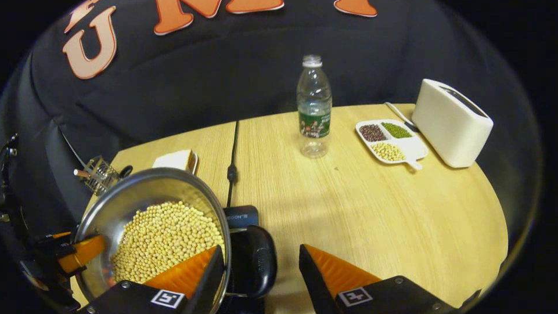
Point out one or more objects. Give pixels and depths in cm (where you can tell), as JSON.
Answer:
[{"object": "toaster", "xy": [450, 123]}, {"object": "bottle", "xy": [314, 104], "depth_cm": 26.8}, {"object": "wooden table", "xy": [380, 217], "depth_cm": 23.5}]

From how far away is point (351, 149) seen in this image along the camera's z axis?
1.180 ft

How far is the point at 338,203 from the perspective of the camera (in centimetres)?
26.8

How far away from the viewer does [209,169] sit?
0.35 meters

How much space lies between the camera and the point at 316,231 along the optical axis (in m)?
0.24

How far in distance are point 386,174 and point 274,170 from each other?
0.21m

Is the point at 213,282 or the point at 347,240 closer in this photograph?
the point at 213,282

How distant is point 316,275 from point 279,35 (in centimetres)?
52.4

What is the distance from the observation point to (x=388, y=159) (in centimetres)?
31.4

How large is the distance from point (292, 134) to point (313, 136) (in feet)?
0.37

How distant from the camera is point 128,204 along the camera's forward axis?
0.21m

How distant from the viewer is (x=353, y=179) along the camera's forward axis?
299 millimetres

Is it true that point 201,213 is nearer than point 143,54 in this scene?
Yes

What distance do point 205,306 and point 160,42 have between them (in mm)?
573

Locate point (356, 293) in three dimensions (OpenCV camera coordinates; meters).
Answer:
(0.042, 0.076, 0.063)

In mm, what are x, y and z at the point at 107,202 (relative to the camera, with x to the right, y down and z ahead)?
(-256, 73, 181)

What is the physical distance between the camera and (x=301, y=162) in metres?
0.35
